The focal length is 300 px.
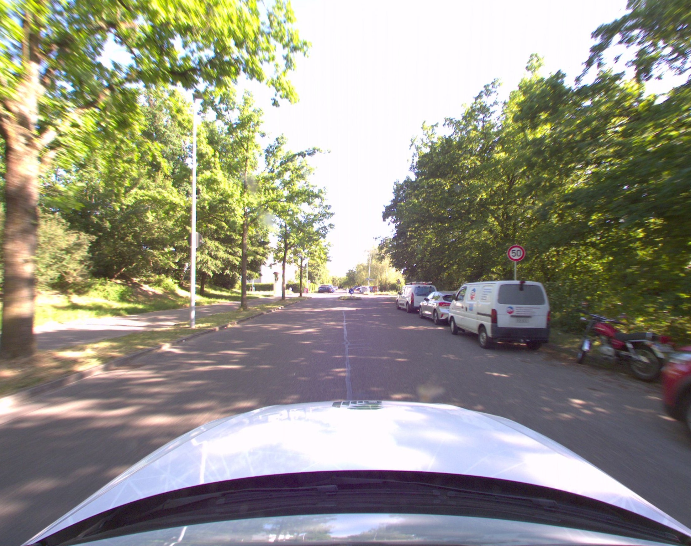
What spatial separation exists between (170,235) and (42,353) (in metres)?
16.9

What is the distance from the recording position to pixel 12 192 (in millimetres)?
5660

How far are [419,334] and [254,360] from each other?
5.56m

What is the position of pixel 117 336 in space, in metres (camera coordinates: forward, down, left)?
(9.46, 1.94, 6.99)

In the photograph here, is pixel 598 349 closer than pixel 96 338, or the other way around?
pixel 598 349

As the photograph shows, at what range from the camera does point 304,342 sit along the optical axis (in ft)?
28.4

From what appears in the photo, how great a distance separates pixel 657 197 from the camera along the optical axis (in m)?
5.45

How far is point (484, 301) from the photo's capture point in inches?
309

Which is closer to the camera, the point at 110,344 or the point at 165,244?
the point at 110,344

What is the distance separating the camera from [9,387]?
4.57m

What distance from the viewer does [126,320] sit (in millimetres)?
13274

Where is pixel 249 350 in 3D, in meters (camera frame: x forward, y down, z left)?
(7.68, 1.94, 2.41)

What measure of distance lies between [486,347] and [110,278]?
21973mm

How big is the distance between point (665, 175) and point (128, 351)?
438 inches

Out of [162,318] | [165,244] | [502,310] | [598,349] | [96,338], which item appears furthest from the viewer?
[165,244]

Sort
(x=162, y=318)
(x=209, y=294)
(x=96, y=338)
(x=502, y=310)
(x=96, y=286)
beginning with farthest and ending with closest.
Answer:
(x=209, y=294)
(x=96, y=286)
(x=162, y=318)
(x=96, y=338)
(x=502, y=310)

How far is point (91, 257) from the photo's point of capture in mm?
15759

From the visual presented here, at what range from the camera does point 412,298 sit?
18.2m

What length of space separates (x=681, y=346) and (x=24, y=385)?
8628 mm

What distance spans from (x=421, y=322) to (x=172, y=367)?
9.92m

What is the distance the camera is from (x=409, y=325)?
12.2 metres

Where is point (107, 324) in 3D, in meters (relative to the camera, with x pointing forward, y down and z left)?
(11.77, 1.97, 9.06)

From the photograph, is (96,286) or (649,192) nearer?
(649,192)
